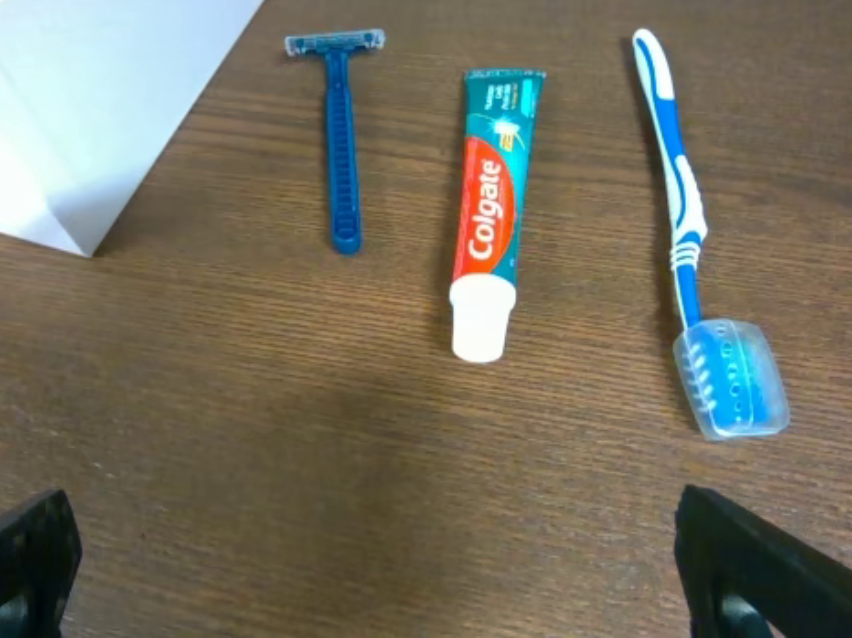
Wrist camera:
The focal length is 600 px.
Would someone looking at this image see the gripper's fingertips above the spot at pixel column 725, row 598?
Yes.
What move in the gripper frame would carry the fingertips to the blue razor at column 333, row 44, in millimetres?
15 left, 68 up and 234 forward
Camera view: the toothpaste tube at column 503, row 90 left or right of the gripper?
right
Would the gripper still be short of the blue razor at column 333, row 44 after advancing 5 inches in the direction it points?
Yes.
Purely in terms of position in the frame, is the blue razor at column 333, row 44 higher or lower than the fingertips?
Higher.
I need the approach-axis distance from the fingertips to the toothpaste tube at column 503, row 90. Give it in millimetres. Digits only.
194
